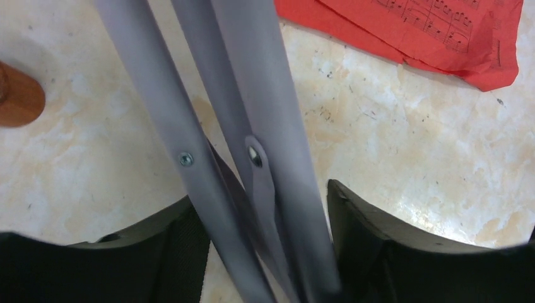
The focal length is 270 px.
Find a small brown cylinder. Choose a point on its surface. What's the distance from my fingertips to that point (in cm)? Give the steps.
Where the fingertips would meet: at (271, 187), depth ≈ 14.9 cm
Small brown cylinder: at (21, 89), depth ≈ 12.2 cm
Ahead = object depth - fingertip depth = 12.2 - 14.9 = -2.7 cm
Right of the fingertips ≈ -11.3 cm
Down from the fingertips ≈ -4.7 cm
Straight-line distance = sqrt(ahead^2 + right^2 + down^2) = sqrt((-2.7)^2 + (-11.3)^2 + (-4.7)^2) = 12.5 cm
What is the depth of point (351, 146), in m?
0.186
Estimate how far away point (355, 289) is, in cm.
10.4
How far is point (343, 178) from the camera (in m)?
0.184
